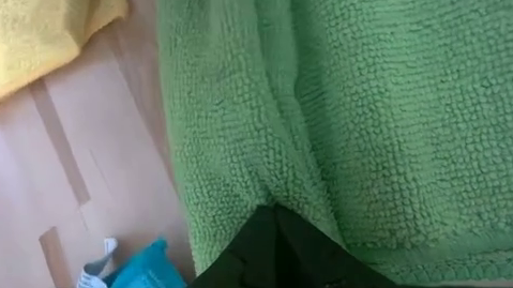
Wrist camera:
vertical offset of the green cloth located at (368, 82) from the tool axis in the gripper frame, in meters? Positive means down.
-0.041
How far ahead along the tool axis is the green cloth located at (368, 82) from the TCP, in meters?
0.006
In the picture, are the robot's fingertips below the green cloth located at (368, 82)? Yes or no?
yes
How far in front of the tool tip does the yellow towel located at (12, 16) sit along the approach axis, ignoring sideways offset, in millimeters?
89
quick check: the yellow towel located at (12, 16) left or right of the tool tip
left
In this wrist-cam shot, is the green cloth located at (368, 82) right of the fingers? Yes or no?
yes
